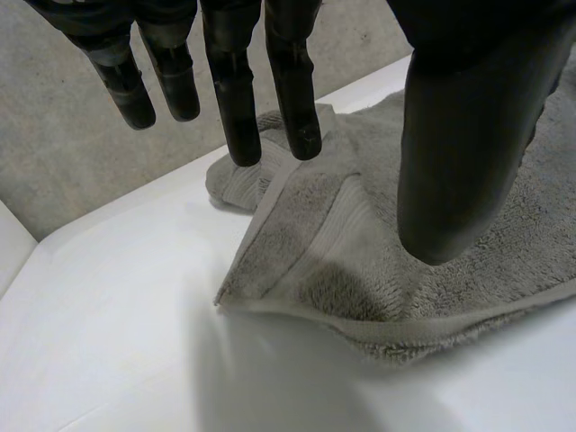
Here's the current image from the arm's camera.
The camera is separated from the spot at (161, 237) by 0.413 meters.
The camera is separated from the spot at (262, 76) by 0.711 meters.
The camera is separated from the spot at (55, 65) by 0.584 meters.
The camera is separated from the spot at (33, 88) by 0.584 meters.
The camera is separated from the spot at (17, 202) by 0.631 meters.
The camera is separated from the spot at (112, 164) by 0.667 meters.
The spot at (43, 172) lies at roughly 0.630 meters from the camera.
